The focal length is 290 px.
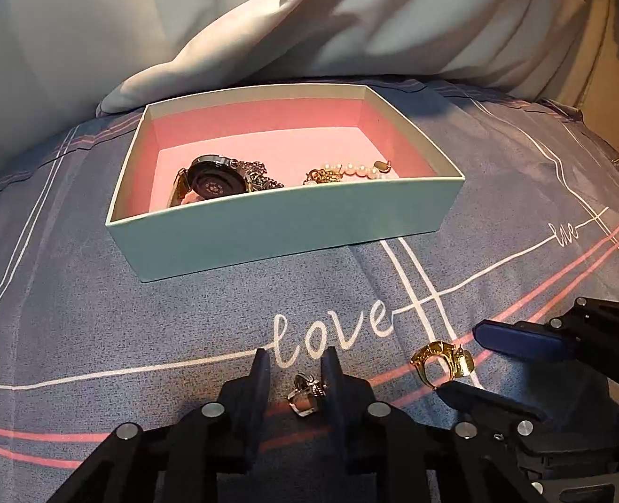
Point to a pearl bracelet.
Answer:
(354, 171)

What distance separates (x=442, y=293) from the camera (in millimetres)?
156

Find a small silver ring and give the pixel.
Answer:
(306, 394)

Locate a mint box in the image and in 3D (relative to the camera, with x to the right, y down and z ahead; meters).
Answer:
(278, 228), at (-0.016, -0.012, 0.146)

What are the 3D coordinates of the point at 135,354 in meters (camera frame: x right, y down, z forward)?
(-0.085, 0.048, 0.116)

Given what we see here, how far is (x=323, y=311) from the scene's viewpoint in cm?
14.1

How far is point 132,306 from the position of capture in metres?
0.134

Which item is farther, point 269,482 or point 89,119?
point 89,119

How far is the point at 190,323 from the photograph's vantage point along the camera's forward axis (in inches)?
5.14

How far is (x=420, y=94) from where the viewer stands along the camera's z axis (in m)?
0.349

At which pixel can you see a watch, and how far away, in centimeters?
[215, 182], 16.8 centimeters

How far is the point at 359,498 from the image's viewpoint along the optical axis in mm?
83

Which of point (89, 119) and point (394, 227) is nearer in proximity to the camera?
point (394, 227)

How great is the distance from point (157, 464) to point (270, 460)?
51mm

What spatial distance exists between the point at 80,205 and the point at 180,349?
18.1 centimetres

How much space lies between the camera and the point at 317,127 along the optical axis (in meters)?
0.265

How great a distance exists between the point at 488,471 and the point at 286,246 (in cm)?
13.9

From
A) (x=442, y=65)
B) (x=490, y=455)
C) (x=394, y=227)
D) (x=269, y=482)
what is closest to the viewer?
(x=490, y=455)

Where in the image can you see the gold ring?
(438, 359)

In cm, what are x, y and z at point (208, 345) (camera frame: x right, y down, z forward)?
(-4.7, 4.3, 12.4)

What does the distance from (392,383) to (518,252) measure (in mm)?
146

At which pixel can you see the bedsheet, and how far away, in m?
[109,322], 0.126 m

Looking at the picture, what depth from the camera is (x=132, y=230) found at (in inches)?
4.55
